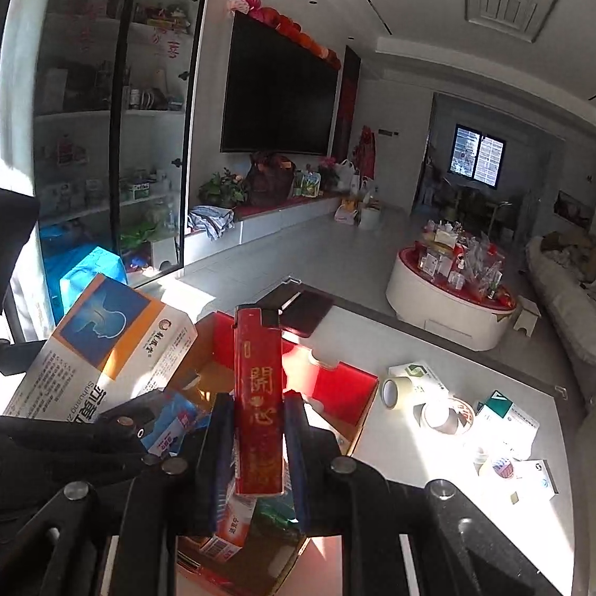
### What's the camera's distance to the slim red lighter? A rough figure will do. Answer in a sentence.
The slim red lighter lies at roughly 12 centimeters from the camera.

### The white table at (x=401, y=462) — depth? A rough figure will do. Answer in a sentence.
In this image, the depth of the white table is roughly 37 centimeters.

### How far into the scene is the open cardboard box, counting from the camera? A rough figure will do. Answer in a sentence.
The z-distance from the camera to the open cardboard box is 40 centimeters.

